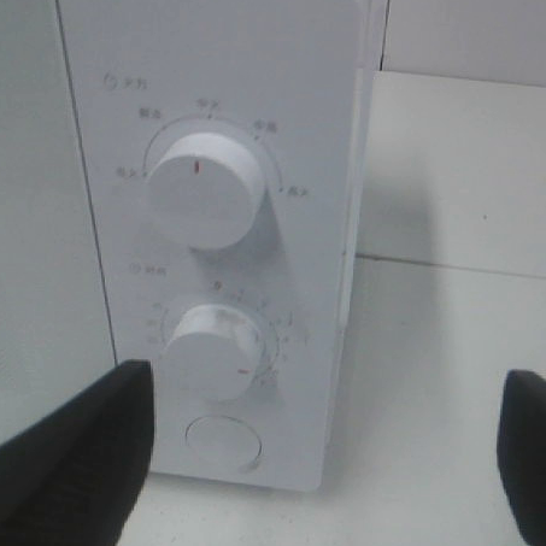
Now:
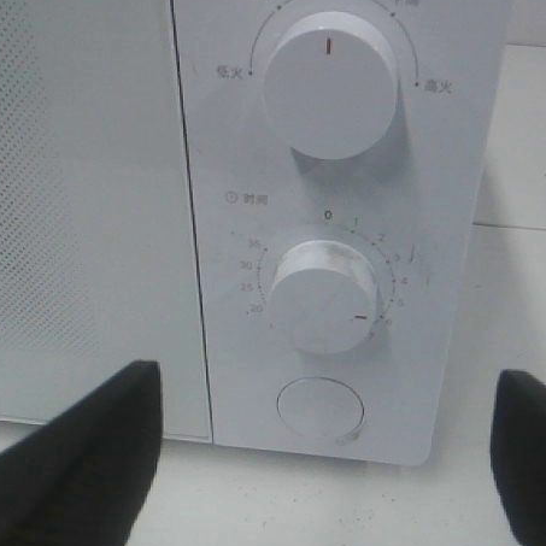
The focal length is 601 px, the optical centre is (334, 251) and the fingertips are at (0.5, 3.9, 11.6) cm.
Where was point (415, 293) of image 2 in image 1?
[296, 349]
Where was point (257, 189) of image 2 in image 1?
[156, 263]
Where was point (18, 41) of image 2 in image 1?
out of view
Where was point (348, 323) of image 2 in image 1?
[233, 376]
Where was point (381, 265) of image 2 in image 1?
[266, 327]
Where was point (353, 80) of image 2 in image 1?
[219, 193]
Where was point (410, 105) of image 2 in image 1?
[277, 205]
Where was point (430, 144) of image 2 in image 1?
[297, 234]
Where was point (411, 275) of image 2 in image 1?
[291, 335]
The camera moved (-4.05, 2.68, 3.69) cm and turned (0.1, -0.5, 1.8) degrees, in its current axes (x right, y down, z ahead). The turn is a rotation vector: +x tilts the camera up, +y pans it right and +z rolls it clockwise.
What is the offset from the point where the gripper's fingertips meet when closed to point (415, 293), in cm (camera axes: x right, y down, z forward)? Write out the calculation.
In image 1: (296, 349)
Lens distortion: small
With the camera's turn undone = (296, 349) rotated by (-0.1, 0.5, -1.8) degrees = (304, 351)
Parallax in x = 304 - 415 = -111 px
Pixels from centre = 304 - 334 = -30 px
Depth = (focal length * move right - pixels from centre * move ahead) / parallax = (601 * (-4.05) - (-30) * 3.69) / (-111) = (-2434.05 - (-110.7)) / (-111) = -2323.35 / (-111) = 20.9 cm
Right of the camera = (x - centre x) * depth / focal length = (415 - 334) * 20.9 / 601 = 2.8 cm
Down from the camera = (y - centre y) * depth / focal length = (293 - 251) * 20.9 / 601 = 1.5 cm
Offset = (right, down, depth) - fingertips = (2.8, 1.5, 20.9) - (0.5, 3.9, 11.6) = (2.3, -2.4, 9.3) cm
Would closing now pinch that exact spot? no
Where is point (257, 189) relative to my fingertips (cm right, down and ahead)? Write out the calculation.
In image 1: (156, 263)
Lens distortion: small
With the camera's turn undone = (156, 263) rotated by (-0.1, 0.5, -1.8) degrees = (162, 270)
Parallax in x = 162 - 257 = -95 px
Pixels from centre = 162 - 334 = -172 px
Depth = (focal length * move right - pixels from centre * move ahead) / parallax = (601 * (-4.05) - (-172) * 3.69) / (-95) = (-2434.05 - (-634.68)) / (-95) = -1799.37 / (-95) = 18.9 cm
Right of the camera = (x - centre x) * depth / focal length = (257 - 334) * 18.9 / 601 = -2.4 cm
Down from the camera = (y - centre y) * depth / focal length = (189 - 251) * 18.9 / 601 = -1.9 cm
Offset = (right, down, depth) - fingertips = (-2.4, -1.9, 18.9) - (0.5, 3.9, 11.6) = (-2.9, -5.8, 7.3) cm
Would closing now pinch that exact spot? no
